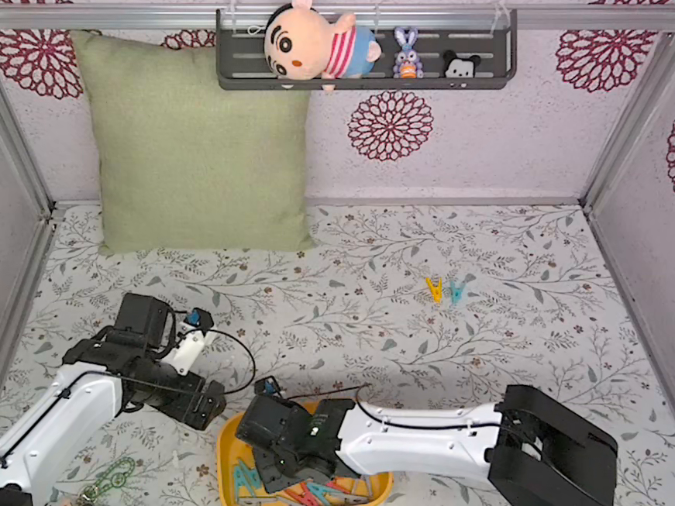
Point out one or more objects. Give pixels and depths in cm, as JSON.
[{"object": "green cushion pillow", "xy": [239, 153], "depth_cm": 100.1}]
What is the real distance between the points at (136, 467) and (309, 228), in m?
0.568
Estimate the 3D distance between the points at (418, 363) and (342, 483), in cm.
25.4
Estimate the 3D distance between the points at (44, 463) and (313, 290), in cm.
66.8
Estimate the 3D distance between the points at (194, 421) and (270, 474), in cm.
12.4
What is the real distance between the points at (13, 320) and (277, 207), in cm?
54.6
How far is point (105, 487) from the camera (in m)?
0.860
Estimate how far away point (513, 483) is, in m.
0.468
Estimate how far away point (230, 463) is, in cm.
87.9
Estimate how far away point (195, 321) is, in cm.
80.3
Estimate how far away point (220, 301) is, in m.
1.081
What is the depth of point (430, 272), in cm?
112.9
